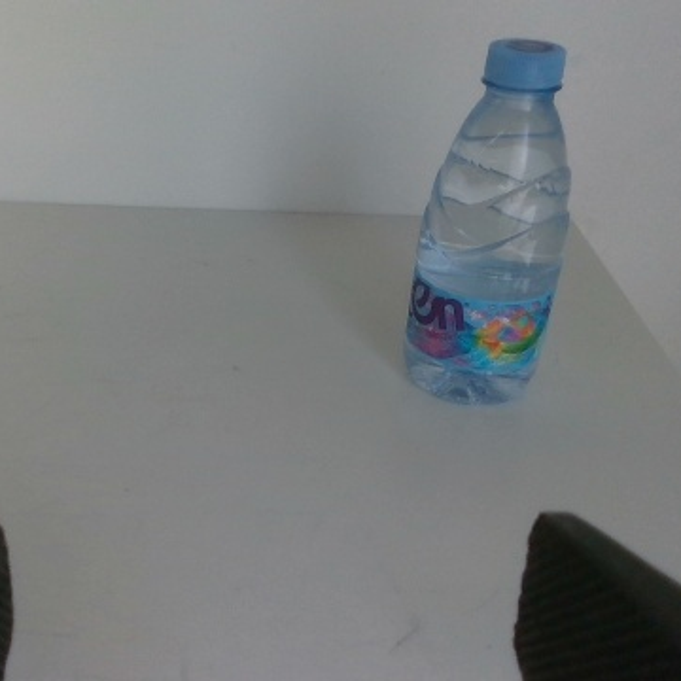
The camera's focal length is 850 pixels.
Operator: If the camera pans right, does the blue cap at (524, 63) leave the frame earlier or later than whatever is at the centre right now?
Robot: later
Operator: Drag the blue cap at (524, 63) horizontally toward the nearest side edge of the frame. Which of its sides is at the front, right or left?
Robot: right
